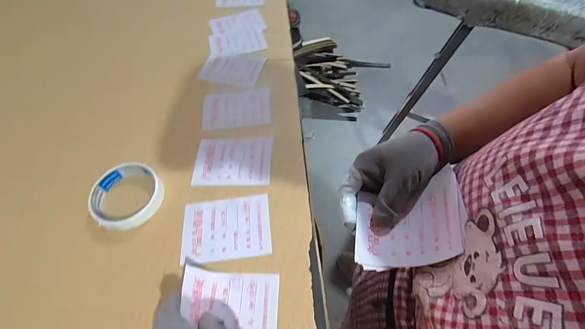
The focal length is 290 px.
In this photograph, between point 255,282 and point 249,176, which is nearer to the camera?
point 255,282

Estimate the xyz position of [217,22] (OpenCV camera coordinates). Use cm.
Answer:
(-15.2, -28.6, 58.3)

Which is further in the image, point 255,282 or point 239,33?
point 239,33

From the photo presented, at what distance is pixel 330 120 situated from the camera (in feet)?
5.102

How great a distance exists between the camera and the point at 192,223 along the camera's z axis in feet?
1.158

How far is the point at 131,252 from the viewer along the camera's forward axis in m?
0.343

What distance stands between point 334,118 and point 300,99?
21.5cm

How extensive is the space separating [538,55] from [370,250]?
1.950 metres

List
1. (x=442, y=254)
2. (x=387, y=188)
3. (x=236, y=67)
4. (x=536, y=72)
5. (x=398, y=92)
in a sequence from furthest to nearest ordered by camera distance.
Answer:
1. (x=398, y=92)
2. (x=236, y=67)
3. (x=536, y=72)
4. (x=387, y=188)
5. (x=442, y=254)

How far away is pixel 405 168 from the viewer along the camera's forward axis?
286 mm

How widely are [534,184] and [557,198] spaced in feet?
0.055

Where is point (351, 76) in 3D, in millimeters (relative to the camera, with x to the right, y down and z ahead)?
(354, -524, 1718)

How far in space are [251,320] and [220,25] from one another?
0.529 m

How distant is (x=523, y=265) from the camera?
0.173 metres

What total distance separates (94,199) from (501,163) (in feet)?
1.425

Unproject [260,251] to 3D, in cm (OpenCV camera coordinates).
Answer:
(-3.7, 10.0, 33.3)

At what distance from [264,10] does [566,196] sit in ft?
1.947

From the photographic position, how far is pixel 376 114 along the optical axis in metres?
1.569

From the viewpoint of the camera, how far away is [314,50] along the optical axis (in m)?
1.718

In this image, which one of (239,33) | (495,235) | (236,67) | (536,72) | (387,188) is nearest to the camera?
(495,235)

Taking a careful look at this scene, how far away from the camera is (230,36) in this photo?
561 mm

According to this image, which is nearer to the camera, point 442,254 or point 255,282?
point 442,254

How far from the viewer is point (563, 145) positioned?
0.577 ft
